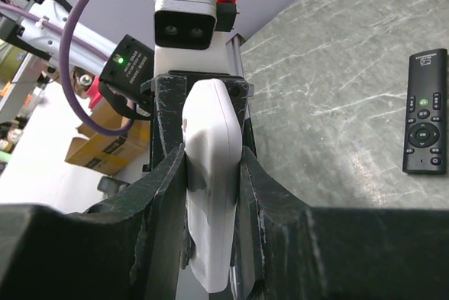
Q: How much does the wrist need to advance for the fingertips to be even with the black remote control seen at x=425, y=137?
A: 10.3 centimeters
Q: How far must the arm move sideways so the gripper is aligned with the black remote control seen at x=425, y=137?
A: right: 21.7 centimeters
